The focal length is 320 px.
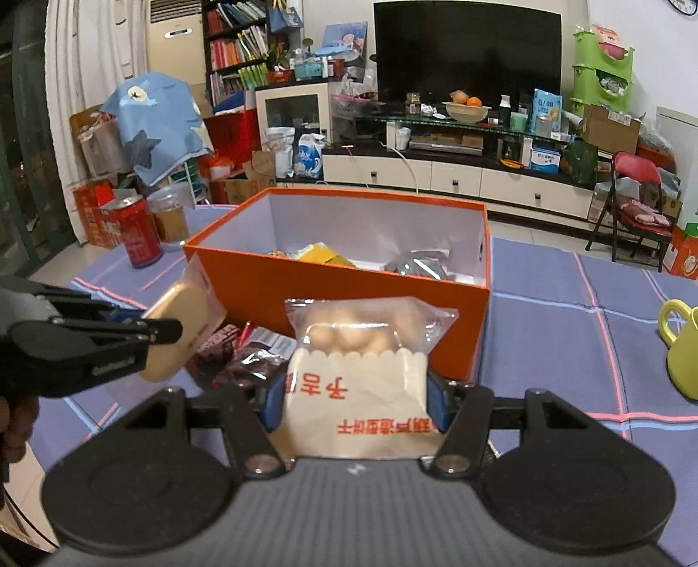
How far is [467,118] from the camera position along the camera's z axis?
4.485 ft

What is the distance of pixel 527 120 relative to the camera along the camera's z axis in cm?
127.3

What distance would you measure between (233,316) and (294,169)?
163.0 centimetres

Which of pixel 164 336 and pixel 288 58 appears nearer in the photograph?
pixel 164 336

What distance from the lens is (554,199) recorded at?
1.31 meters

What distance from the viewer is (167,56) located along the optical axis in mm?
1611

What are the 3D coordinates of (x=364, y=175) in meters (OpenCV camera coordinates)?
(0.021, -0.587, 1.606)

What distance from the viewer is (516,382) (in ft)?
0.89

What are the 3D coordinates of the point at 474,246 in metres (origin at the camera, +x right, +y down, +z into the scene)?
(0.136, -0.051, 0.371)

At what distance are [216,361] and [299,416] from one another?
19.9 cm

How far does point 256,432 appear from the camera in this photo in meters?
0.07

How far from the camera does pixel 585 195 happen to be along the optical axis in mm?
1235

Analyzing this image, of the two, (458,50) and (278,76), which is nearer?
(458,50)

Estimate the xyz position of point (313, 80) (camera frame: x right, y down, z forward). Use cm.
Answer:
(-26.2, -115.4, 151.6)

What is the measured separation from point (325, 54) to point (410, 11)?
63.5cm

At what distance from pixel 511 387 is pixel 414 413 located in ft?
0.66

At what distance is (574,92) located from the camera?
1.34 metres

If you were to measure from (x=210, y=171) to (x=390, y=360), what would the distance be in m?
1.92

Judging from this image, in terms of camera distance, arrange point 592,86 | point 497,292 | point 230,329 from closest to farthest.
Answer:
point 230,329
point 497,292
point 592,86

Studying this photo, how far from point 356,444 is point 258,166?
5.818 ft

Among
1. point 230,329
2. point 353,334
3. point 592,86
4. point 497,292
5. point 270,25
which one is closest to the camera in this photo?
point 353,334

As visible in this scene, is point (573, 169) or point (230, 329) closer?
point (230, 329)

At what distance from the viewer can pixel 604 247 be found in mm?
1281
